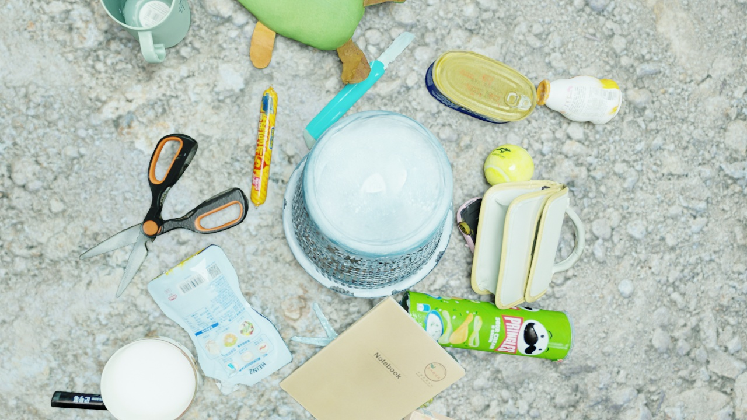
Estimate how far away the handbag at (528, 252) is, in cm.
71.9
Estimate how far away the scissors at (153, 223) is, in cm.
69.2
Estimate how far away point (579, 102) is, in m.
0.706
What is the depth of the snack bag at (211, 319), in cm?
70.0
